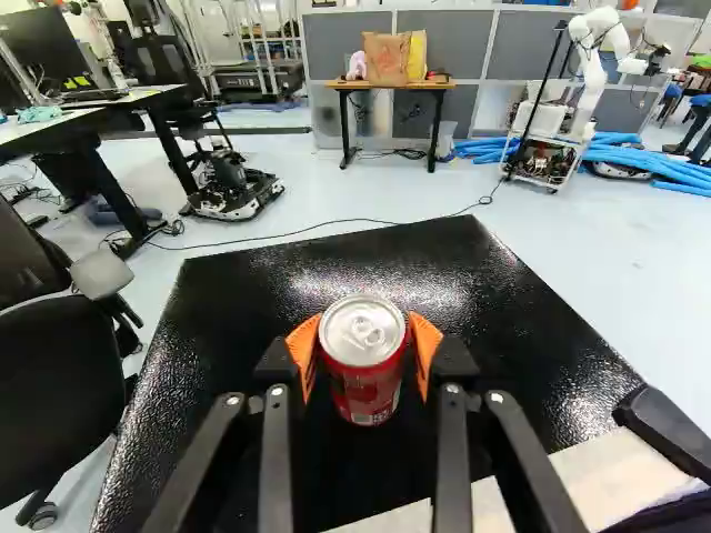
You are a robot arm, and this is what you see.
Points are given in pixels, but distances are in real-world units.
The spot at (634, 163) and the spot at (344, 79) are 2.77 m apart.
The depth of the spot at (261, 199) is 2.06 m.
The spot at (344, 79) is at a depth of 2.42 m.
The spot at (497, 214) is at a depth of 2.02 m.
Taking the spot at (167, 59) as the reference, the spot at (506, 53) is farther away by 0.51 m.
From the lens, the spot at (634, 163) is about 2.35 m away.
